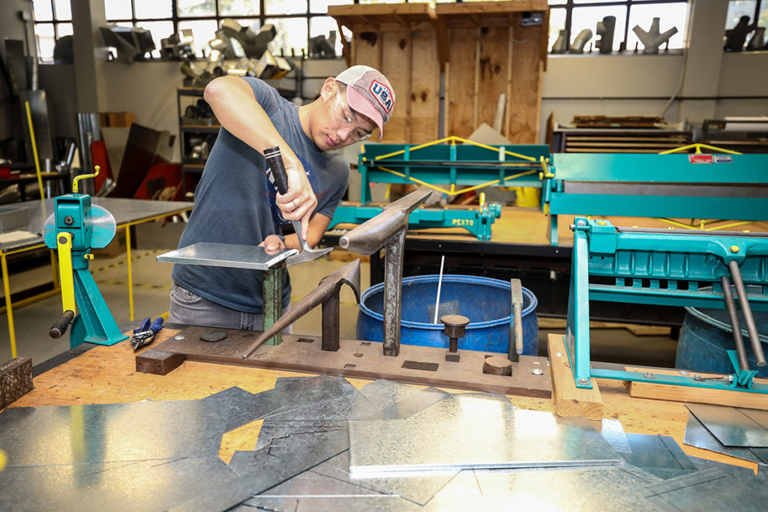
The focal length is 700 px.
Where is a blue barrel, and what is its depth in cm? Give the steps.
Pixel: (471, 306)
Opposite edges: (360, 309), (537, 318)
Apparent size = √((537 - 360)² + (318 - 309)²) = 177 px
Real size ≈ 58.8 cm
Depth = focal length × real size / apparent size = 700 × 58.8 / 177 = 232.5 cm
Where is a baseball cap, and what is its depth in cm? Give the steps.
Pixel: (369, 94)
Opposite edges: (349, 67), (388, 120)
Apparent size = √((388 - 349)² + (120 - 67)²) = 66 px
Real size ≈ 17.7 cm
Depth = focal length × real size / apparent size = 700 × 17.7 / 66 = 187.7 cm
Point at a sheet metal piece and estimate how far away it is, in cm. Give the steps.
Pixel: (478, 448)
Opposite edges: (349, 448), (605, 441)
Apparent size = √((605 - 349)² + (448 - 441)²) = 256 px
Real size ≈ 50.7 cm
Depth = focal length × real size / apparent size = 700 × 50.7 / 256 = 138.6 cm
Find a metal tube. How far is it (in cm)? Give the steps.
Pixel: (734, 323)
Opposite edges: (724, 276), (745, 369)
Apparent size = √((745 - 724)² + (369 - 276)²) = 95 px
Real size ≈ 21.6 cm
Depth = focal length × real size / apparent size = 700 × 21.6 / 95 = 159.2 cm
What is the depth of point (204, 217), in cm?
213.3
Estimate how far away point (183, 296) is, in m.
2.186
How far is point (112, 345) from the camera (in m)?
1.830
